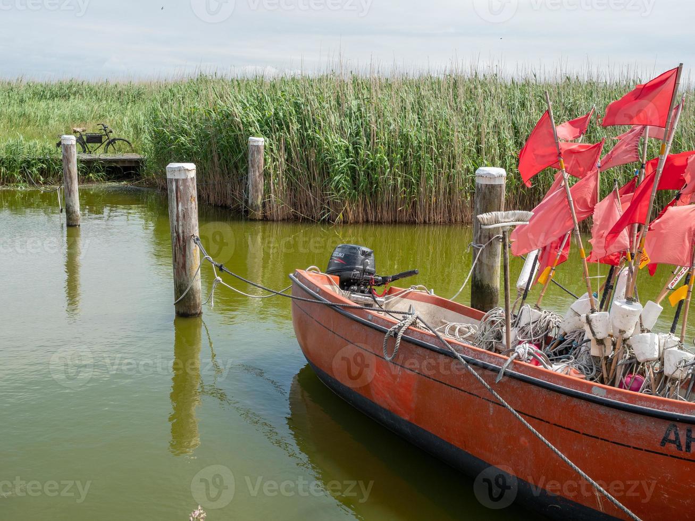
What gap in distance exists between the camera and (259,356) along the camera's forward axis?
6137mm

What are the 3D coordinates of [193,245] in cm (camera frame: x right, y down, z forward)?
(-152, -14, 672)

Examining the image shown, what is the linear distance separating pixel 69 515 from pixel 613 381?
10.5ft

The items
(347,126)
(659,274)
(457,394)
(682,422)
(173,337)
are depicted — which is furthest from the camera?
(347,126)

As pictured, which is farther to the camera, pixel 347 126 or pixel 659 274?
pixel 347 126

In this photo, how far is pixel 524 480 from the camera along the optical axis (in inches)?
152

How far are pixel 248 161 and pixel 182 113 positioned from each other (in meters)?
2.68

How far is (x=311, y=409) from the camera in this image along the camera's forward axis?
5270 millimetres

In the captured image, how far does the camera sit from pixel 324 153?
11.2m

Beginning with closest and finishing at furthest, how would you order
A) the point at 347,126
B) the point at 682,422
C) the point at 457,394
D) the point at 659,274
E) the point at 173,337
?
the point at 682,422 < the point at 457,394 < the point at 173,337 < the point at 659,274 < the point at 347,126

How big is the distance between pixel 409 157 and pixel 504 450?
7.75 m

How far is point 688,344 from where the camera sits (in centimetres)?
661

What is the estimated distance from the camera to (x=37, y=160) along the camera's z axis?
15.2 m

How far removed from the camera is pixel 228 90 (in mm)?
12828

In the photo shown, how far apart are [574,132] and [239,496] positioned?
3.23 m

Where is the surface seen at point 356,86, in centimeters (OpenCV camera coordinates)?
(15, -310, 1215)

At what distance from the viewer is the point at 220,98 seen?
43.7 ft

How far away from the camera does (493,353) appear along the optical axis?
3980mm

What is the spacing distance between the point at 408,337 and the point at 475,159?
7396 millimetres

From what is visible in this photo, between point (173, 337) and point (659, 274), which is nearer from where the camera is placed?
point (173, 337)

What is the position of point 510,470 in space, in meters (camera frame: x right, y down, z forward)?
(0.93, 1.21, 3.92)

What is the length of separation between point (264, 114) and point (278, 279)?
4343 mm

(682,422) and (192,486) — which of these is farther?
(192,486)
